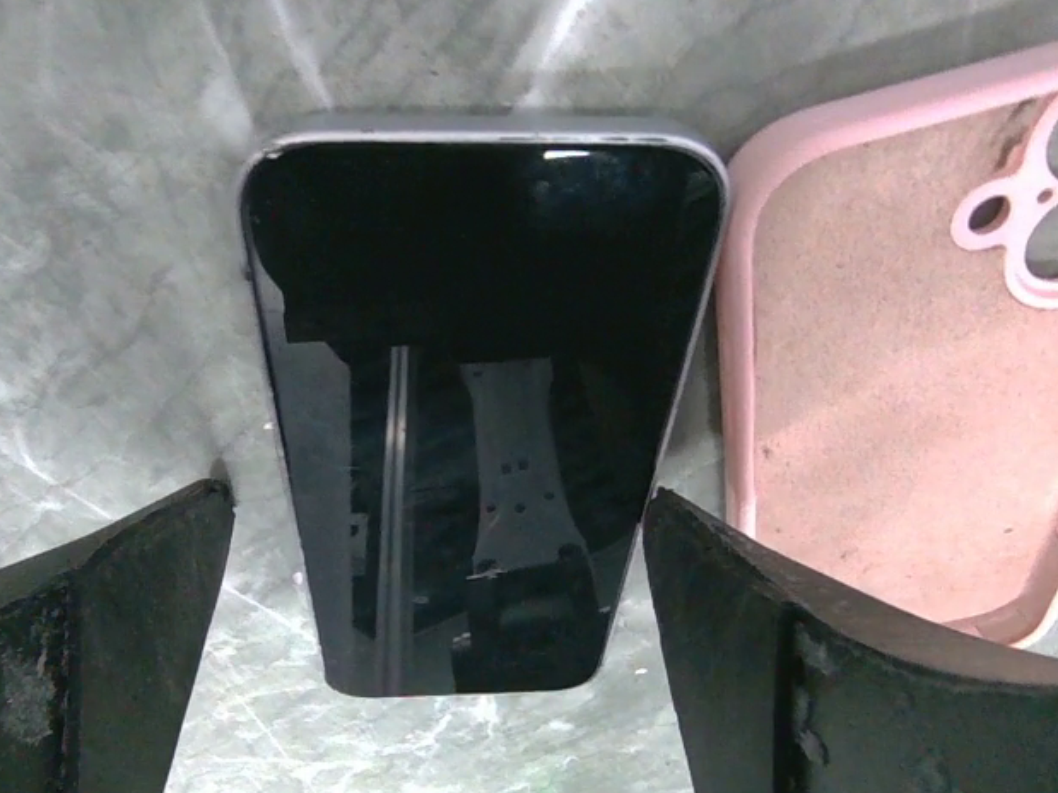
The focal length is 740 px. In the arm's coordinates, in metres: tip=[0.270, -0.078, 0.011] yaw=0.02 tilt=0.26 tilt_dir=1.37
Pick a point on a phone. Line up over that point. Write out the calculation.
Phone: at (477, 393)
Going straight down, the gripper lands at: (434, 499)
Gap right in the image ~ 0.008 m
Gap up in the image ~ 0.030 m
Image right, in the arm's axes = (cos(yaw), sin(yaw)) = (cos(0.02), sin(0.02)) = (1.000, 0.020)
Image up, in the arm's axes = (-sin(yaw), cos(yaw)) = (-0.020, 1.000)
Move = gap right * image right + gap up * image up = 0.008 * (1.000, 0.020) + 0.030 * (-0.020, 1.000) = (0.007, 0.030) m
New position = tip + move = (0.270, -0.078) + (0.007, 0.030) = (0.277, -0.048) m
Length of the move = sqrt(0.007**2 + 0.030**2) = 0.031 m
Already lined up (within 0.02 m)? 0.031 >= 0.02, so no
